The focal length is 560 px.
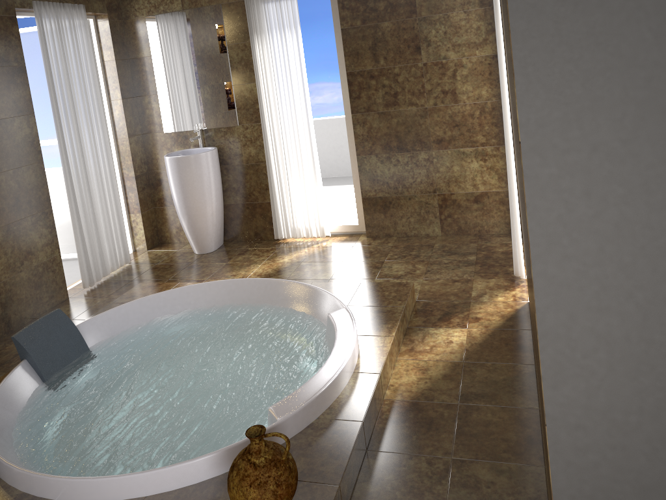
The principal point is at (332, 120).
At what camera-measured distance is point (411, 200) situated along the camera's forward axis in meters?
4.66

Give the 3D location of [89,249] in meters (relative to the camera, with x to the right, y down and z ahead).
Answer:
(-1.94, 1.03, 4.47)

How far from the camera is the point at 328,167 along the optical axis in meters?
7.59

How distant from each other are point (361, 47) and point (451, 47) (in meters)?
0.72

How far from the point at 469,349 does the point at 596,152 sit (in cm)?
253

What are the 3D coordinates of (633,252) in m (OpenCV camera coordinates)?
(0.34, 0.15, 0.64)

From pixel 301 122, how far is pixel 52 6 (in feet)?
7.07

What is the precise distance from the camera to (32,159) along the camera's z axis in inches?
161

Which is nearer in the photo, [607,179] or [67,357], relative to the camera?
[607,179]

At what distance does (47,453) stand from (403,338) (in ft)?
5.71

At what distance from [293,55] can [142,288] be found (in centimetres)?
215

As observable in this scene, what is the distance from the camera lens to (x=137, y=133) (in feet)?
17.3

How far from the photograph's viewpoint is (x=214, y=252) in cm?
494

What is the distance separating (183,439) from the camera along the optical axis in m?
2.32

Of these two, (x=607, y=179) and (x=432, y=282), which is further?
(x=432, y=282)

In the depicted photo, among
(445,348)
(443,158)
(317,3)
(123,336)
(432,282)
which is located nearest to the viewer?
(445,348)

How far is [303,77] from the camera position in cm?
474

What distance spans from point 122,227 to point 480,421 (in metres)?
3.52

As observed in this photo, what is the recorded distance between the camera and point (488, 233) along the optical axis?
4513mm

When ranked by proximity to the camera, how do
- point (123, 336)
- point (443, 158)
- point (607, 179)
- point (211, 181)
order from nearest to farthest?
point (607, 179)
point (123, 336)
point (443, 158)
point (211, 181)

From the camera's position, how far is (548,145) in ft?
2.13

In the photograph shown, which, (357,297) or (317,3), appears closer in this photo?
(357,297)

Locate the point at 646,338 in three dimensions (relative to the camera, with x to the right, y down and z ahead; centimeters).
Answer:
(36, 25, 65)
